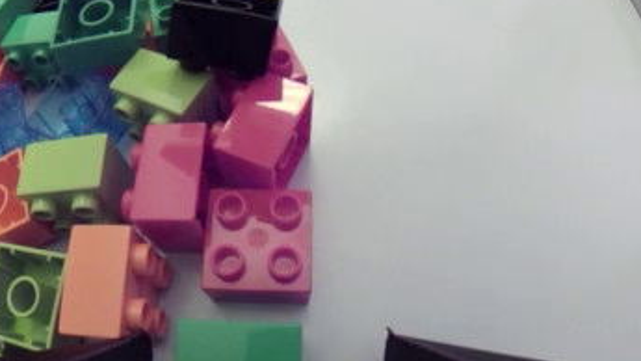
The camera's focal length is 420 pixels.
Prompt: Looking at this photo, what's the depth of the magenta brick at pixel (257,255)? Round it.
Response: 12 cm

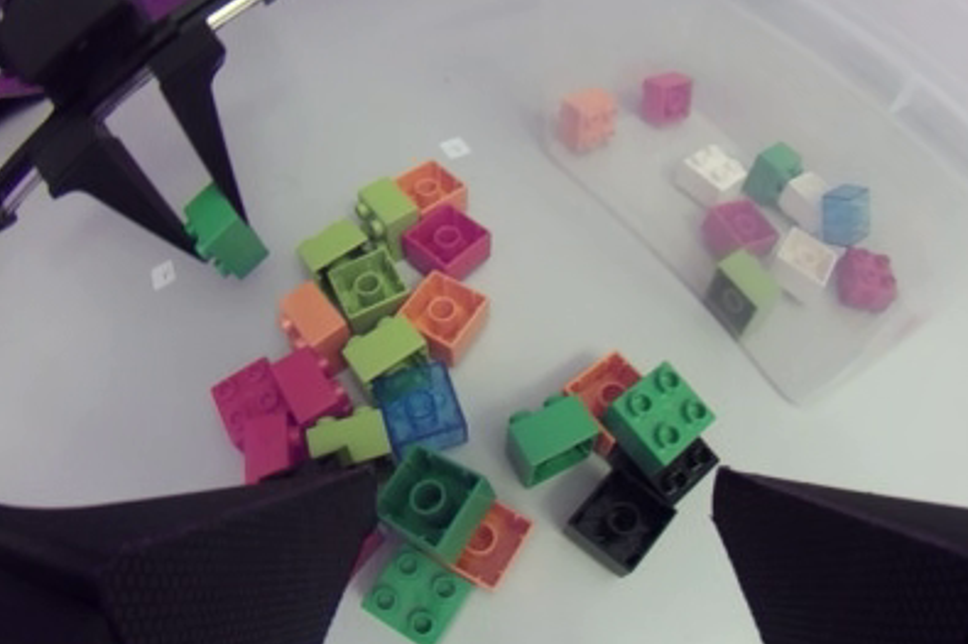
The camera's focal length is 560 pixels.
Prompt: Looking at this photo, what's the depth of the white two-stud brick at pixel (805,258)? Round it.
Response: 21 cm

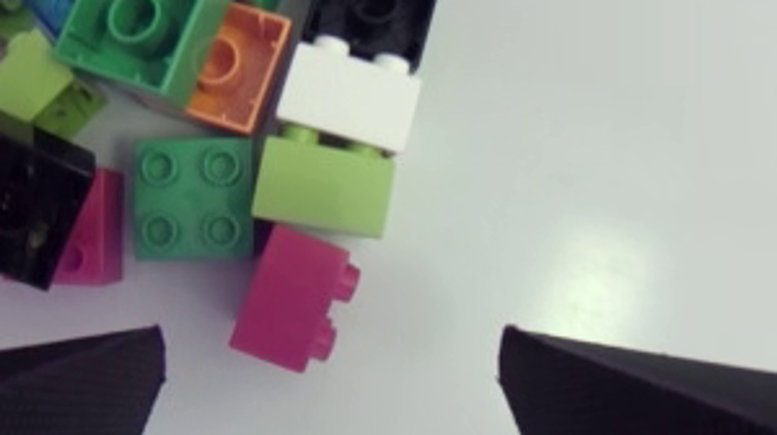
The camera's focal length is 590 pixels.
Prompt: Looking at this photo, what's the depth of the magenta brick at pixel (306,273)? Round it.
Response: 14 cm

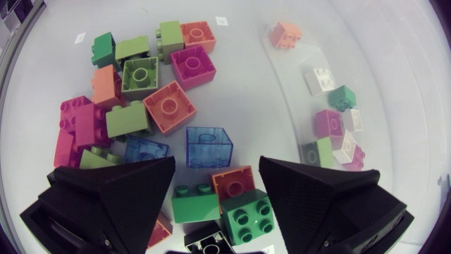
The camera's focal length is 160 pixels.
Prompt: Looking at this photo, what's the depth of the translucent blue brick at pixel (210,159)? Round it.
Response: 11 cm

